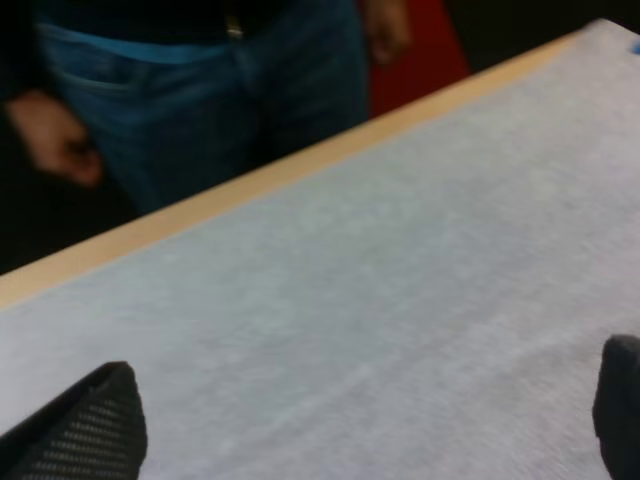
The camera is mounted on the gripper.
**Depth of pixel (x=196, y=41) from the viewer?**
614 millimeters

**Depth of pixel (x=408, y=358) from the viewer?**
489 millimeters

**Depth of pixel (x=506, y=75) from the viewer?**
730 millimeters

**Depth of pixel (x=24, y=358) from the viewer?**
526 millimeters

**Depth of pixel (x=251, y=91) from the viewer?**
677 millimeters

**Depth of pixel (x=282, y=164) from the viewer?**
666 millimeters

